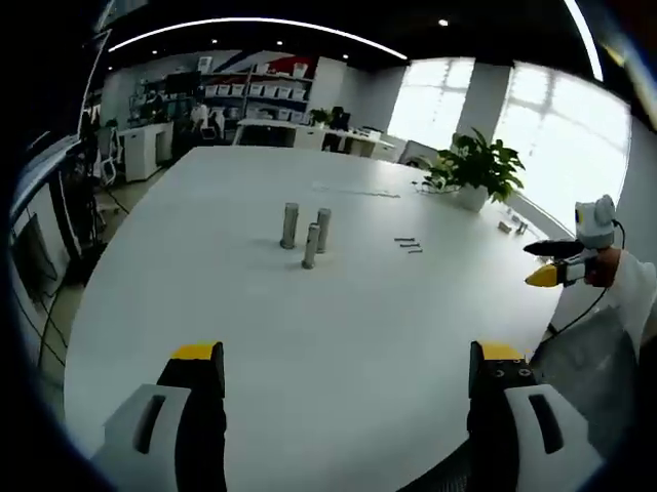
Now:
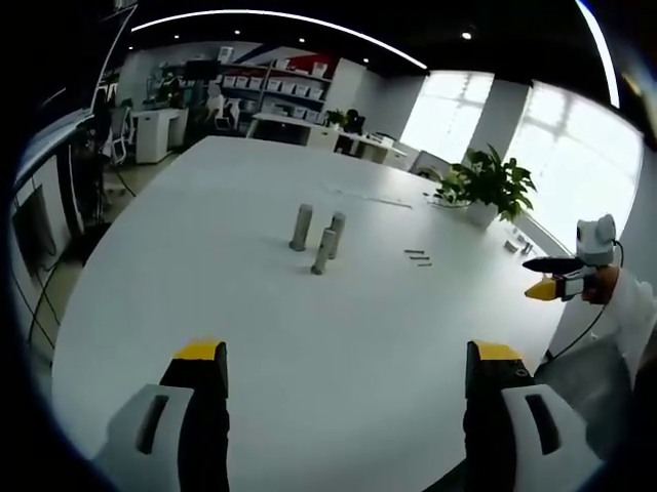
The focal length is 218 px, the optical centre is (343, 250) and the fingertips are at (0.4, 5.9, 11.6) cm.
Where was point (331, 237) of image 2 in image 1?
[316, 231]
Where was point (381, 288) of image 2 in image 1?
[371, 277]
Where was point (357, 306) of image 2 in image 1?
[348, 296]
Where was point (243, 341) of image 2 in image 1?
[239, 340]
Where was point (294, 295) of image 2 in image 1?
[285, 290]
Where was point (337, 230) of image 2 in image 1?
[322, 224]
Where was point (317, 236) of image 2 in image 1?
[304, 232]
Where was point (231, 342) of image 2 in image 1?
[227, 341]
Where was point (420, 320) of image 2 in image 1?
[412, 305]
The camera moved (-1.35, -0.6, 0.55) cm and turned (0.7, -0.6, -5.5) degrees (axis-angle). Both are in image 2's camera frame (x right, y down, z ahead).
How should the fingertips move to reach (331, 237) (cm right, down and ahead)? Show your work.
In image 1: (316, 231)
Lens distortion: small
Without the rotation = (316, 231) rotated by (-0.7, 0.6, 5.5) degrees = (320, 231)
Shift in x = 320 − 331 = -11 px
Pixels from centre = 320 − 343 = -23 px
Depth = (focal length × move right − pixels from centre × move ahead) ÷ shift = (218 × (-1.35) − (-23) × 0.55) ÷ (-11) = (-294.3 − (-12.65)) ÷ (-11) = -281.65 ÷ (-11) = 25.6 cm
Right of the camera = (x − centre x) × depth ÷ focal length = (331 − 343) × 25.6 ÷ 218 = -1.4 cm
Down from the camera = (y − centre y) × depth ÷ focal length = (237 − 250) × 25.6 ÷ 218 = -1.5 cm
From the fingertips = (right, down, depth) − fingertips = (-1.4, -1.5, 25.6) − (0.4, 5.9, 11.6) = (-1.8, -7.4, 14.0) cm
Between the fingers? no
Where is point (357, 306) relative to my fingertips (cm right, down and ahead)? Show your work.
In image 1: (348, 296)
Lens distortion: too large to triangulate
Depth by eye ≈ 25.6 cm
Right of the camera ≈ 1.8 cm
Down from the camera ≈ 6.8 cm
From the fingertips = (right, down, depth) − fingertips = (1.8, 6.8, 25.6) − (0.4, 5.9, 11.6) = (1.4, 0.9, 14.0) cm
Between the fingers? no
